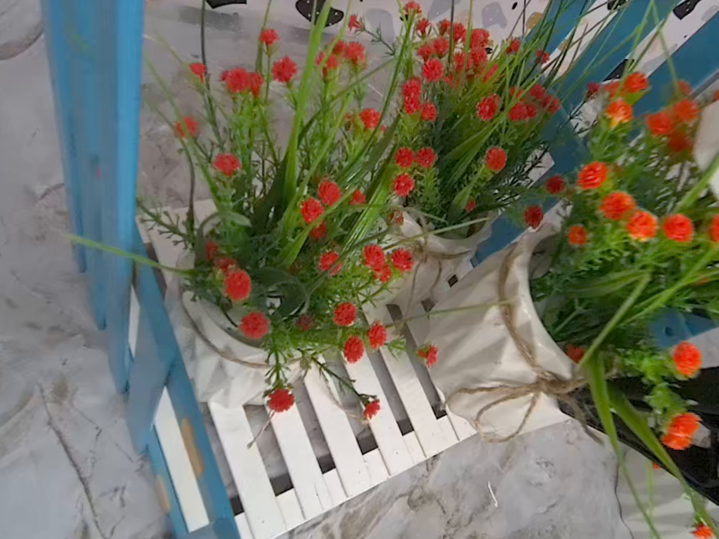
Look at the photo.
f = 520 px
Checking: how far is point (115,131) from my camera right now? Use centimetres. 13.6 centimetres
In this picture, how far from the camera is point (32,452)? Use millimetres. 273 millimetres
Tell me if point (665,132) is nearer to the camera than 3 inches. no
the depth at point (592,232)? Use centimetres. 19.5 centimetres
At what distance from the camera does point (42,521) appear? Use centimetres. 26.1 centimetres
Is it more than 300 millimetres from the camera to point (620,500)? yes
